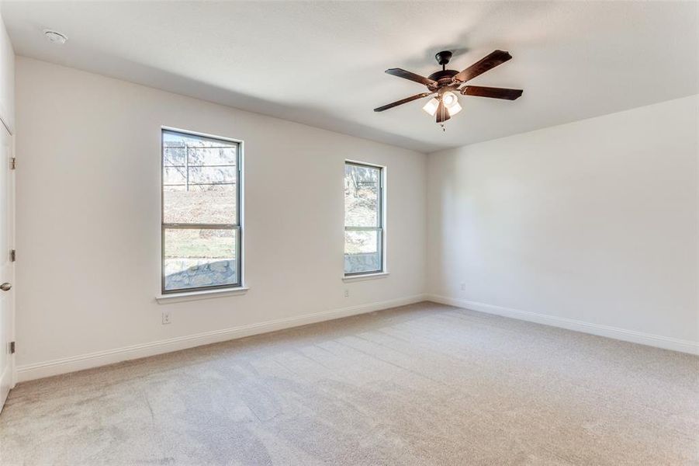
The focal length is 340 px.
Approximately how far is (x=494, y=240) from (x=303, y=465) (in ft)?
14.2

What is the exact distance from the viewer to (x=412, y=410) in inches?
92.0

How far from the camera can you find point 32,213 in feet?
9.14

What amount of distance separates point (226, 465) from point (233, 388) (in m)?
0.89

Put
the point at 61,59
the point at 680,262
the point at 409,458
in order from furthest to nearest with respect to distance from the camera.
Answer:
the point at 680,262 → the point at 61,59 → the point at 409,458

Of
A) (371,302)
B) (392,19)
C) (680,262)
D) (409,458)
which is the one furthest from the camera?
(371,302)

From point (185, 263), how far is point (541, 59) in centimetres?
385

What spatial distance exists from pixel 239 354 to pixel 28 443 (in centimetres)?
160

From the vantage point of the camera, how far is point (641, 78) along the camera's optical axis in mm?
3084

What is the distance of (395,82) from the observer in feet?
10.5

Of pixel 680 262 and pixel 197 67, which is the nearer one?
pixel 197 67

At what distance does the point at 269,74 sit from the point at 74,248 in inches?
90.6

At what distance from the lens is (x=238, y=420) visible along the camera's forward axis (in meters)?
2.20

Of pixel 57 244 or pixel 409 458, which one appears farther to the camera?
pixel 57 244

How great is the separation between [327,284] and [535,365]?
8.70ft

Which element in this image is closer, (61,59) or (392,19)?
(392,19)

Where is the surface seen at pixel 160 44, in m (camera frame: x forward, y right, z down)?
(2.57, -1.43, -1.43)

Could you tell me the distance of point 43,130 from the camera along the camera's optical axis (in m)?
2.84

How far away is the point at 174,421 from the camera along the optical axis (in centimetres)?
219

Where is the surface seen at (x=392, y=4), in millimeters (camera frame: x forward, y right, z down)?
(2111, 266, -1425)

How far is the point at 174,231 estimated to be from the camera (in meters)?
3.56

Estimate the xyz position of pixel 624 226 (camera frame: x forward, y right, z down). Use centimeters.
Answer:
(393, 320, -8)

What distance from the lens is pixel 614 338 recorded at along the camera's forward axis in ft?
13.0
